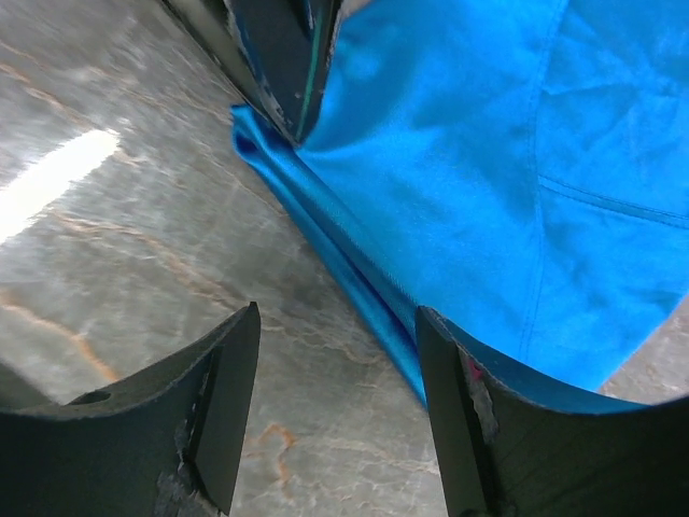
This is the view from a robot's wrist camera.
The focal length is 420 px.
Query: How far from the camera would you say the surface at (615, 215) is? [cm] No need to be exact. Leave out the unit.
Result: 24
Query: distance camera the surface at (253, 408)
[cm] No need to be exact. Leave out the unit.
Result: 17
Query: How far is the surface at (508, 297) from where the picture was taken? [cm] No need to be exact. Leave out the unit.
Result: 21
